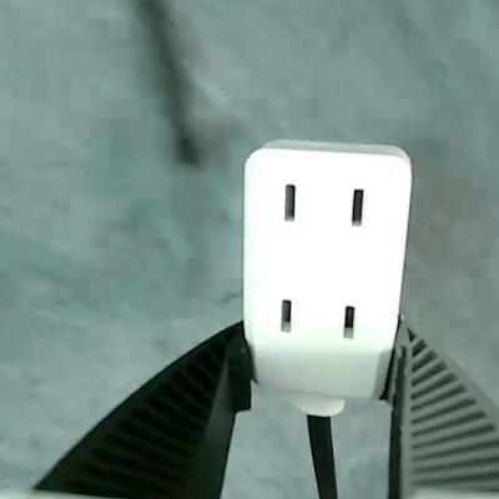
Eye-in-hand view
I'd like to know the width of the white socket.
about 1.3 inches
How long is the white socket physically?
about 2.2 inches
please estimate depth for the white socket
about 4.6 inches
